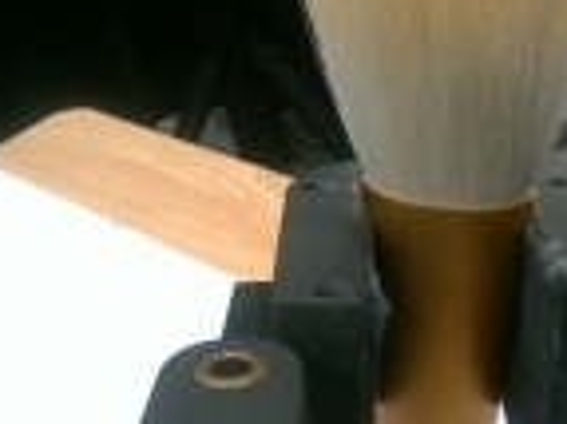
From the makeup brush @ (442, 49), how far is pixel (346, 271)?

The distance is about 2.3 centimeters.

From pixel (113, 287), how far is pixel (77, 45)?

The distance is about 95.8 centimeters.

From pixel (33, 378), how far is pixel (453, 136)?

The distance is about 35.8 centimeters.

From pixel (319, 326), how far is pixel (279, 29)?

The distance is about 148.1 centimeters.

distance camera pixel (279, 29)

I'd say 152.4 centimeters.

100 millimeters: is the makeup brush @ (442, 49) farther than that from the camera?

no

